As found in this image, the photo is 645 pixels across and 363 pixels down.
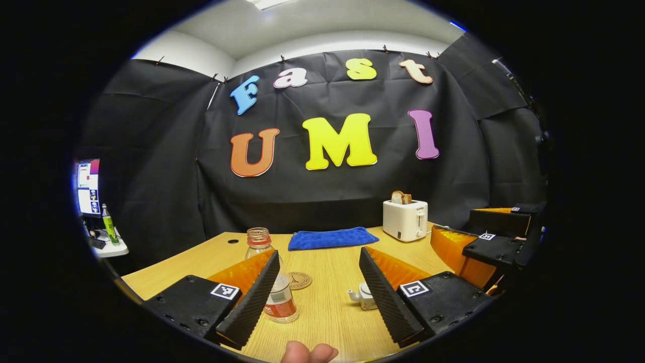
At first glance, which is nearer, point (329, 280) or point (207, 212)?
point (329, 280)

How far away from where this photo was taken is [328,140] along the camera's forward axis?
2.439ft

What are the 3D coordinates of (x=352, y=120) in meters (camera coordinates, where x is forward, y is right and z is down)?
(0.743, 0.157, -0.371)

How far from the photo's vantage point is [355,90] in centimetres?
74.9

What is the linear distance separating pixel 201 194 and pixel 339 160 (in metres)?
0.813

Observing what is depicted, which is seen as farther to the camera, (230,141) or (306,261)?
(230,141)

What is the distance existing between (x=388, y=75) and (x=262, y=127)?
0.872 meters

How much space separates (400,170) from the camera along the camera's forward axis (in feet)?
2.382

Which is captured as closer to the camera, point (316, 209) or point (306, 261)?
point (306, 261)

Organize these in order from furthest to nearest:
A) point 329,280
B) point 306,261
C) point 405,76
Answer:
point 405,76 → point 306,261 → point 329,280

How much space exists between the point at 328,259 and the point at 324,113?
746 millimetres

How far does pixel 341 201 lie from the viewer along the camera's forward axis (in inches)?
28.79

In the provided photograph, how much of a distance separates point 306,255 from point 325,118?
2.323ft

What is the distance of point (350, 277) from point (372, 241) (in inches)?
9.62

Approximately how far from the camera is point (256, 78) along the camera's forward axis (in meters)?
0.832

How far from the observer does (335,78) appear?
2.495 ft

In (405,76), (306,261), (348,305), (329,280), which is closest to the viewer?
(348,305)

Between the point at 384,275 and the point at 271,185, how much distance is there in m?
0.723

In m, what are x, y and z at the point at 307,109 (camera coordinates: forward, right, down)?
(0.767, -0.075, -0.458)

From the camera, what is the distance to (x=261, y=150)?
0.777m

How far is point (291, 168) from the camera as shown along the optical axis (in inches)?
29.63

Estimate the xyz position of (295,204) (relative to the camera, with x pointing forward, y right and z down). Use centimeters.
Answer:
(73.5, -12.5, 10.5)

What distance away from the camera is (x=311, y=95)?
2.528 ft
